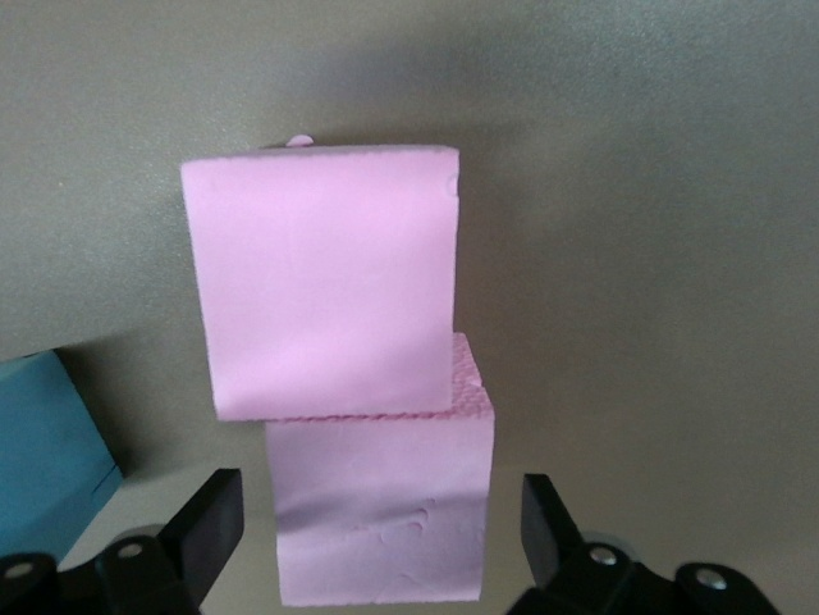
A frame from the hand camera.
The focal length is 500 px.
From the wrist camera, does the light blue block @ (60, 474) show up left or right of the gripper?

left

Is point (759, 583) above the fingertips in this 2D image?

nope

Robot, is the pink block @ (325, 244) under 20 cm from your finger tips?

yep

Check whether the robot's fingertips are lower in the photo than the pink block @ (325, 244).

yep

